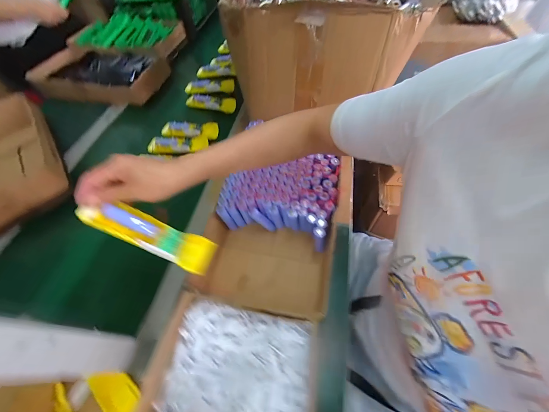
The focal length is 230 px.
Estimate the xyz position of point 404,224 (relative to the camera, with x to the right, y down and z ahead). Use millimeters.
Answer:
(137, 20, 246)

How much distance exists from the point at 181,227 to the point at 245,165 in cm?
33.0

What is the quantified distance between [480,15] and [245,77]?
4.715ft

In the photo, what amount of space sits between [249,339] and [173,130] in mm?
560

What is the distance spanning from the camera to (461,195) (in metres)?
0.199

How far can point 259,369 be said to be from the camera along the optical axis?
33.7 centimetres

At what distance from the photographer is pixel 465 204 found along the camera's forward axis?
0.197m

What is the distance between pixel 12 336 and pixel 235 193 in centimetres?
33.2

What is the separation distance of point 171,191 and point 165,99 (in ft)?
2.703

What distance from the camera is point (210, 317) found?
14.54 inches

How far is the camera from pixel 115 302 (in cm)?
79.2

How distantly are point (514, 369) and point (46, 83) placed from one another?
113.4cm

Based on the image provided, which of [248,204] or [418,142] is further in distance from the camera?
[248,204]

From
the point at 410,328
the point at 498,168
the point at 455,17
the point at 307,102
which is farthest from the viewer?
the point at 455,17

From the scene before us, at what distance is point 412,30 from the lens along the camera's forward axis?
411 mm

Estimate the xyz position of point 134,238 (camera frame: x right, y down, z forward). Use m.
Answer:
(-0.182, 0.042, 0.301)

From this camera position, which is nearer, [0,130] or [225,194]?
[225,194]

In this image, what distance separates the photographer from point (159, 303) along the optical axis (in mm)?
486

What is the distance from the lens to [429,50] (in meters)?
1.129

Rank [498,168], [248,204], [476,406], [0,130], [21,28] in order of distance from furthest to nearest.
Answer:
[21,28] > [0,130] > [248,204] > [476,406] > [498,168]

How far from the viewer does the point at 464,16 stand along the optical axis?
46.27 inches

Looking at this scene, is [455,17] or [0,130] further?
[455,17]

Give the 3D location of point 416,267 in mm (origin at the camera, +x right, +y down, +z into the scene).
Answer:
(144, 63, 236)
